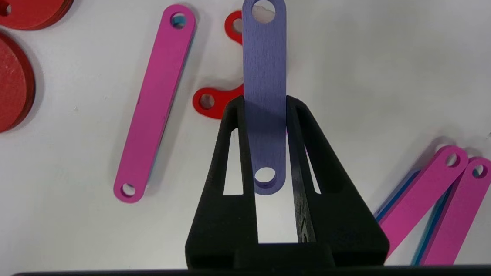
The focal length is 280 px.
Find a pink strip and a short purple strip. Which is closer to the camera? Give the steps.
Pink strip: pixel (155, 102), depth ≈ 17.4 cm
Short purple strip: pixel (264, 58), depth ≈ 12.3 cm
Depths: 12.3 < 17.4
Answer: short purple strip
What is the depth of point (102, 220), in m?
0.199
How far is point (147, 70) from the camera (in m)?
0.171
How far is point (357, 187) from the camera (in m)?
0.194
